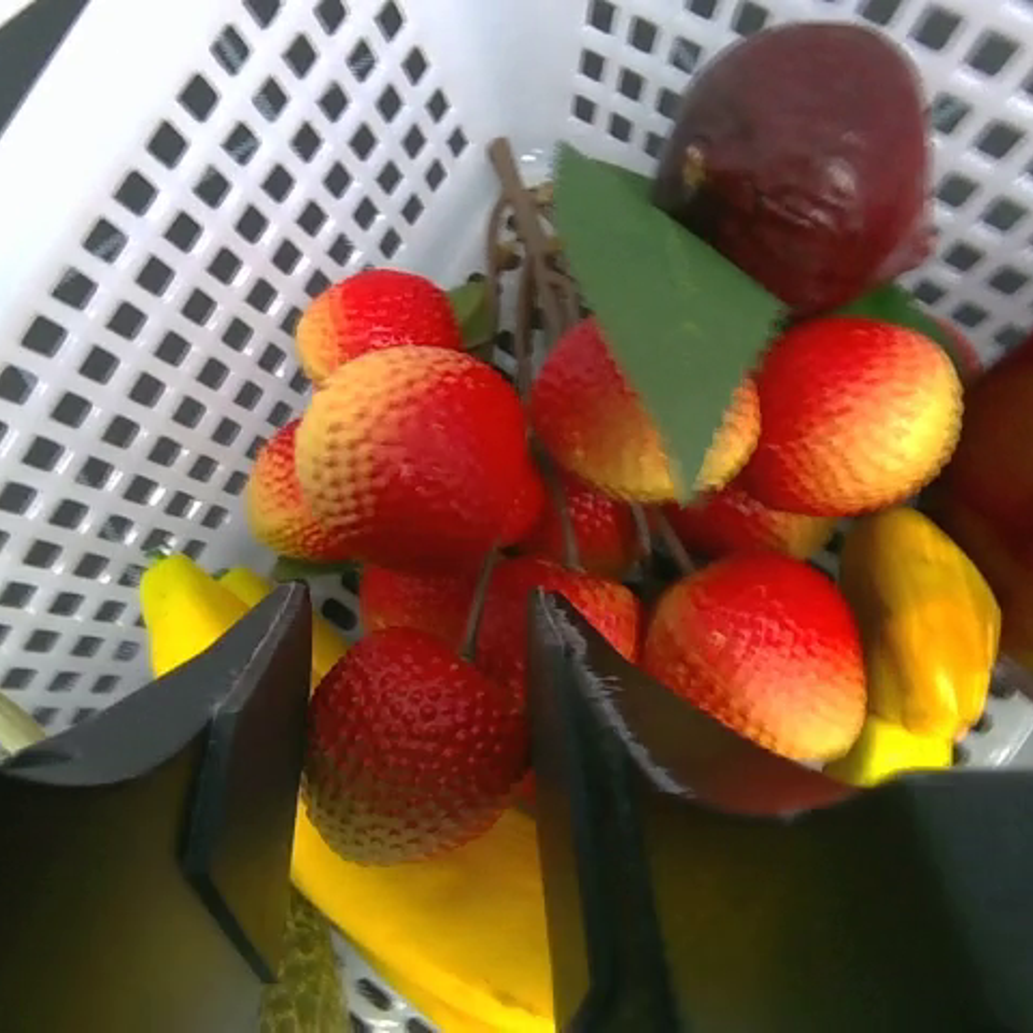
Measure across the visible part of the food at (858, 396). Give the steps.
True span: about 3.5 cm
Edges: (841, 515), (869, 321)
Span in the image = sqrt((869 - 841)^2 + (515 - 321)^2) = 196 px
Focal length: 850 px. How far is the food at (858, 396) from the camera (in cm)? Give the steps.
Depth = focal length * true span / span in the image = 850 * 3.5 / 196 = 15.2 cm
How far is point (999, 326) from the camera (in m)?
0.177
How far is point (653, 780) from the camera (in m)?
0.065
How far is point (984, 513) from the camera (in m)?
0.149
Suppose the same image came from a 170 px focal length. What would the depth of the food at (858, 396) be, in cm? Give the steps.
Depth = focal length * true span / span in the image = 170 * 3.5 / 196 = 3.0 cm
